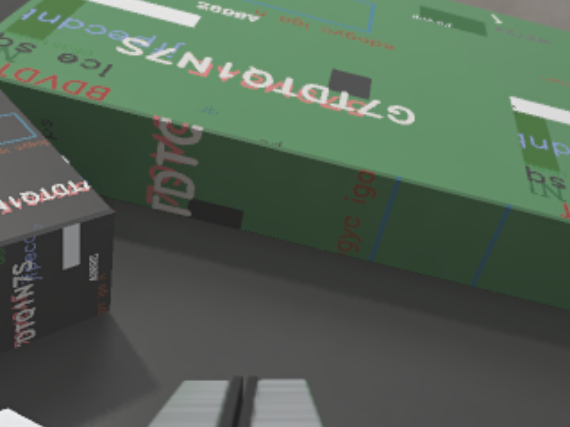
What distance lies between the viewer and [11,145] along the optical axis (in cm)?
18.6

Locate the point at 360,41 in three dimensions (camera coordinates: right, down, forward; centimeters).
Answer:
(3.0, -6.8, 28.6)

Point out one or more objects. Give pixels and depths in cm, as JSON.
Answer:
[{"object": "box", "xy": [347, 120], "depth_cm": 23.2}]

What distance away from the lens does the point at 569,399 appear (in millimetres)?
198

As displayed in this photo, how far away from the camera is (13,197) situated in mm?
170

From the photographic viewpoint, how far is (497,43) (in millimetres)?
315

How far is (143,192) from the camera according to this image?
0.228 meters

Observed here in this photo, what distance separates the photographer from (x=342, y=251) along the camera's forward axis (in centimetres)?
22.9

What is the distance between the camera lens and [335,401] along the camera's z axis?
183 mm

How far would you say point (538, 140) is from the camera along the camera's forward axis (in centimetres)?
24.8
